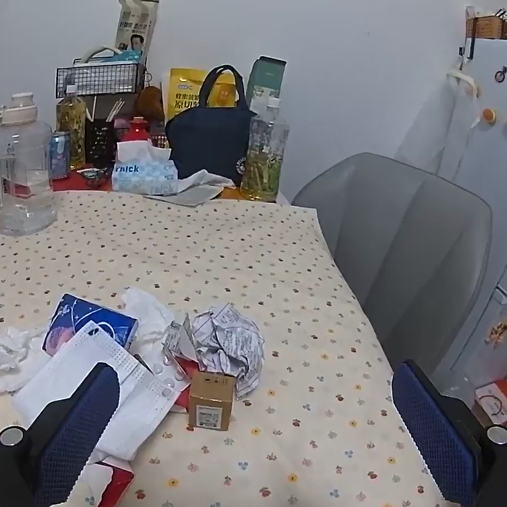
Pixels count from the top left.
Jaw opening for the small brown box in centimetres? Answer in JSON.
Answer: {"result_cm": 3.2}
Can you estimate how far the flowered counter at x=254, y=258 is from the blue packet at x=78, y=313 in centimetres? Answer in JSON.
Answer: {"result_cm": 30.4}
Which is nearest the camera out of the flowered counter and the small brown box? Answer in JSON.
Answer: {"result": "small brown box"}
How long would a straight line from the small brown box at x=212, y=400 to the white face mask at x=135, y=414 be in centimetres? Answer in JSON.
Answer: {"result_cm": 5.8}
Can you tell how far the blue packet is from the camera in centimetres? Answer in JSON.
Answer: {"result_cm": 25.1}
